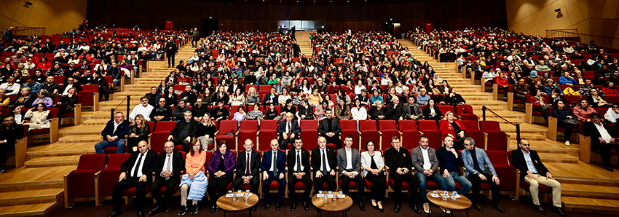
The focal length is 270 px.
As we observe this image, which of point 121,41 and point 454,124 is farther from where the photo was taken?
point 121,41

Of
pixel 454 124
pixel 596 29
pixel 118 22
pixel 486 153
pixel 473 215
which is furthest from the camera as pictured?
pixel 118 22

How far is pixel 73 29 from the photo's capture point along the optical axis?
12016mm

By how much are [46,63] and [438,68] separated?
11643 mm

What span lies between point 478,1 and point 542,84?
12.6 m

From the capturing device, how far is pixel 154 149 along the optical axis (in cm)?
405

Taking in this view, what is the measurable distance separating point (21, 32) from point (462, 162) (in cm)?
1606

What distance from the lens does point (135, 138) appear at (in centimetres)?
389

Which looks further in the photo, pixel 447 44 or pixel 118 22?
pixel 118 22

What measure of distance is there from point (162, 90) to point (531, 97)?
775 centimetres

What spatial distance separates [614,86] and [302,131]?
6.95 meters

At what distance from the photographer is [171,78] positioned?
6.57 meters

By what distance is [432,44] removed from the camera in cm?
1093

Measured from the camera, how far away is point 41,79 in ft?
19.3

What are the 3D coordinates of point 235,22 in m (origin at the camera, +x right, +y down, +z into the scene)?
(-4.84, -5.60, 17.39)

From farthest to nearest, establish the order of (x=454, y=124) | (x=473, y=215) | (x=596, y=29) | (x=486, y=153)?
(x=596, y=29), (x=454, y=124), (x=486, y=153), (x=473, y=215)

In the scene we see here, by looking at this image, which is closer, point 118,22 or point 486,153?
point 486,153

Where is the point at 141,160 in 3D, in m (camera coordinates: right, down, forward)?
(-1.98, 0.61, 3.13)

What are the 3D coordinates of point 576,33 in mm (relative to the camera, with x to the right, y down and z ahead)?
(10830, -3029, 10781)

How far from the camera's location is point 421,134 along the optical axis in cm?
415

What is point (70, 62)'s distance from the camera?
7008mm

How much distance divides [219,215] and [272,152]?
0.92 metres

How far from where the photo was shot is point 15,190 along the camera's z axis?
3.20 metres
